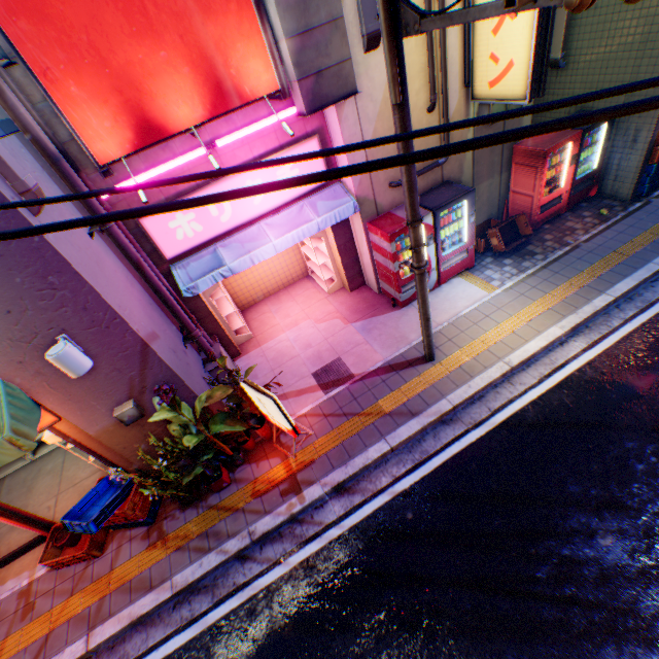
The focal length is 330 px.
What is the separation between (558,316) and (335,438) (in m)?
5.17

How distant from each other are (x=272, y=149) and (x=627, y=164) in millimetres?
8826

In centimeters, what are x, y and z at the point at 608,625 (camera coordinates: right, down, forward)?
(323, 344, 382)

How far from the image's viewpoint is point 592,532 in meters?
4.43

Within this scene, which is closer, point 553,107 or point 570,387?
point 553,107

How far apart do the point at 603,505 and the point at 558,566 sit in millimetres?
1105

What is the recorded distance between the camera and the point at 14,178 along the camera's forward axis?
3.43m

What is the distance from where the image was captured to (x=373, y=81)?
6.00 meters

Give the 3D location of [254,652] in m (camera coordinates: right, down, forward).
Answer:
(-1.03, 4.45, 4.54)

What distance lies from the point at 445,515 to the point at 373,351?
3.48 m

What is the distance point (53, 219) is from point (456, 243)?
25.2ft

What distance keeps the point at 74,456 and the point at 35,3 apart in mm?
8294

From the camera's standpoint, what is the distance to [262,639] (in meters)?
4.61

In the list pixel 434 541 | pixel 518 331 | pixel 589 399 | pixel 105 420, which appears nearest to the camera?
pixel 434 541

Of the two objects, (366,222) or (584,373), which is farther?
(366,222)

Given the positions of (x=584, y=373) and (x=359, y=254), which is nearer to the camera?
(x=584, y=373)

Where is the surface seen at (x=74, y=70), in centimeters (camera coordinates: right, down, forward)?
(-321, -327, 416)

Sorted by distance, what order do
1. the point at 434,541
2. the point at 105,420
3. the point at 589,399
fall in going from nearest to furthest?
1. the point at 434,541
2. the point at 105,420
3. the point at 589,399

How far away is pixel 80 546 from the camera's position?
6.11 m

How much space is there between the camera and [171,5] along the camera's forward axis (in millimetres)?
4230

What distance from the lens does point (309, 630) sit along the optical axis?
4.54 meters

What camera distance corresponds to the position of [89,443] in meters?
5.58

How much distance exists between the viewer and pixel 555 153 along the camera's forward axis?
7.93 meters
